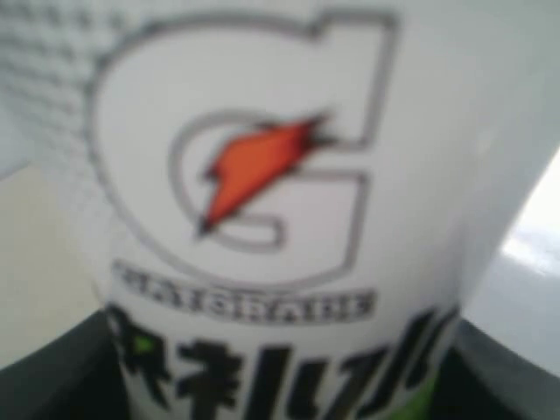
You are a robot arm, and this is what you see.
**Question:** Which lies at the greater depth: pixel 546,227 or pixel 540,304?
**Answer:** pixel 546,227

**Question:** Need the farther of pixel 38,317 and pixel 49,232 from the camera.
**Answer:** pixel 49,232

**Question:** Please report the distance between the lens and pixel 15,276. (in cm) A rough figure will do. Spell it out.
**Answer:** twenty-two centimetres

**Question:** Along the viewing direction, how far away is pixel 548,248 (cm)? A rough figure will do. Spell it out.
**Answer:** twenty centimetres

